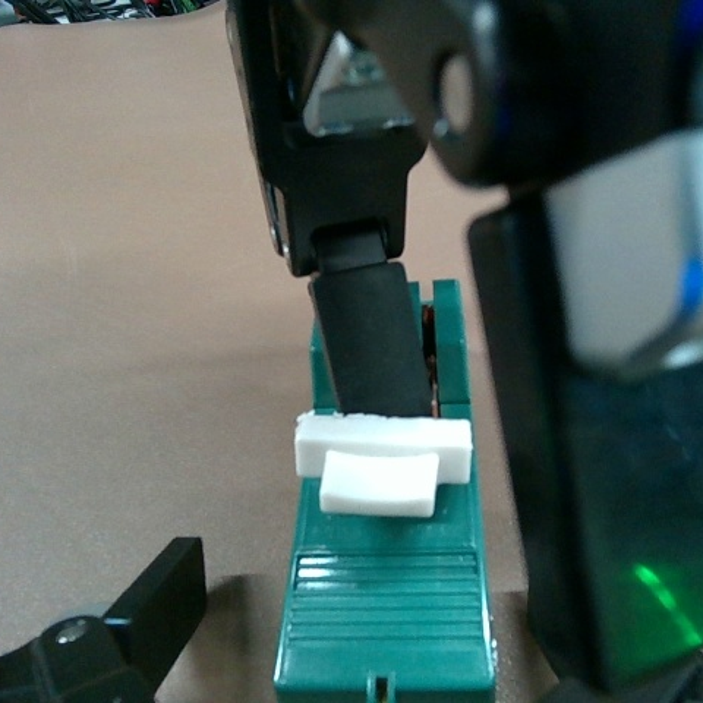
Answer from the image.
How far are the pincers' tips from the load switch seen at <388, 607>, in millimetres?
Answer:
approximately 51 millimetres
